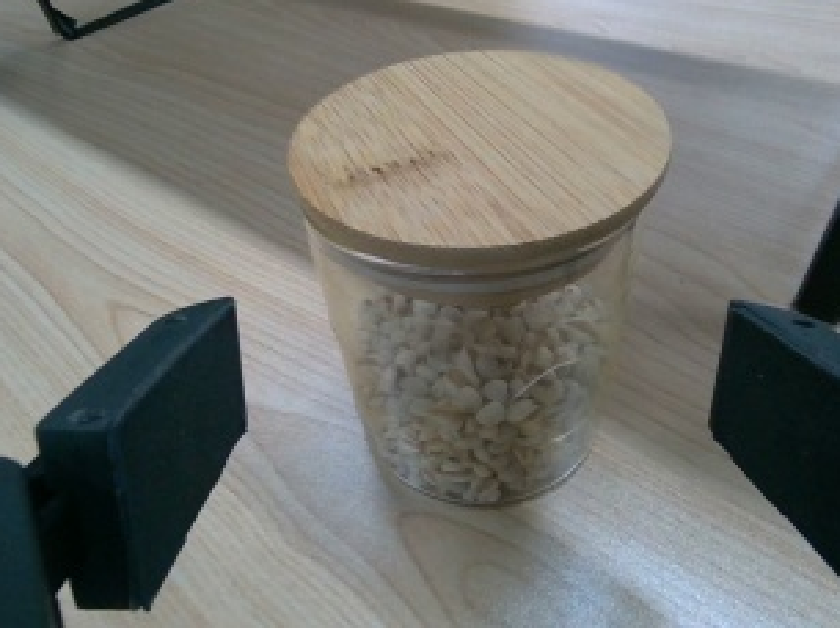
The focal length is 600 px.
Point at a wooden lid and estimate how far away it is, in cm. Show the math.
Location: (477, 158)
Edge pixels: (290, 169), (667, 149)
Span in pixels = √((667 − 290)² + (169 − 149)²) = 378 px
Actual span ≈ 6.2 cm
Distance from the camera = focal length × actual span / span in pixels = 600 × 6.2 / 378 = 9.8 cm
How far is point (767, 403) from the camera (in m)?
0.085
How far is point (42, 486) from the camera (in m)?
0.064
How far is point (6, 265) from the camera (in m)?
0.227
